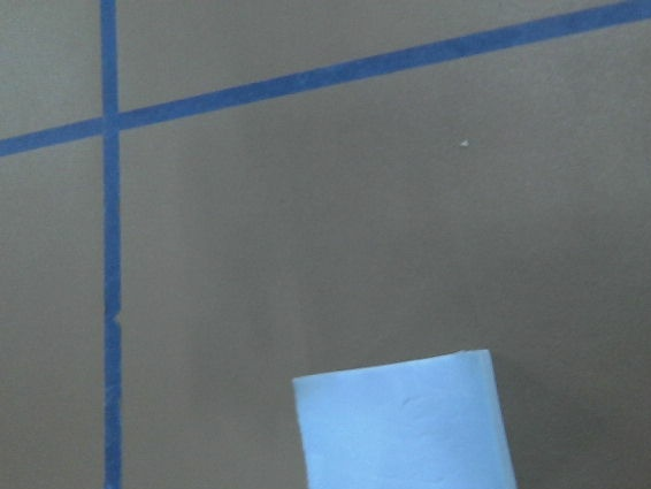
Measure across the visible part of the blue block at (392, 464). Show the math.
Real span ≈ 6.3 cm
Opposite edges: (308, 476), (508, 449)
Apparent span = √((508 - 308)² + (476 - 449)²) = 202 px
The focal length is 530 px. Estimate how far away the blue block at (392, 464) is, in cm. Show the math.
Depth = focal length · real span / apparent span = 530 · 6.3 / 202 = 16.5 cm
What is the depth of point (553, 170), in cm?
21.6
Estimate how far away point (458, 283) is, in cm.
22.1
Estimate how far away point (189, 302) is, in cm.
25.4
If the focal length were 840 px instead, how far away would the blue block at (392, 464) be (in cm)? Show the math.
Depth = focal length · real span / apparent span = 840 · 6.3 / 202 = 26.2 cm
